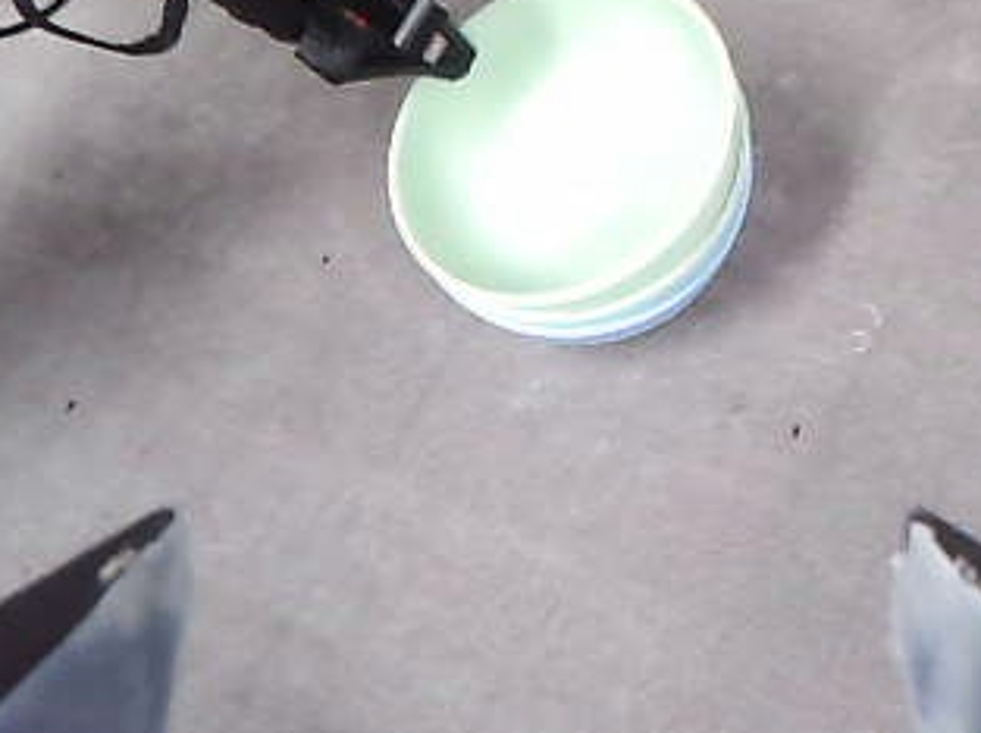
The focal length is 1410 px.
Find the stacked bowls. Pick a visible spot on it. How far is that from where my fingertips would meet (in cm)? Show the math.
Where the fingertips would meet: at (544, 546), depth ≈ 13.4 cm
Stacked bowls: at (578, 164), depth ≈ 56.6 cm
Ahead = object depth − fingertip depth = 56.6 − 13.4 = 43.2 cm
Right of the fingertips ≈ 1.3 cm
Down from the fingertips ≈ -7.0 cm
Distance = √(ahead² + right² + down²) = √(43.2² + 1.3² + (-7.0)²) = 43.8 cm
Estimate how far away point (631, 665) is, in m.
0.495
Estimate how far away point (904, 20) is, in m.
0.613
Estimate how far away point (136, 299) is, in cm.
60.9
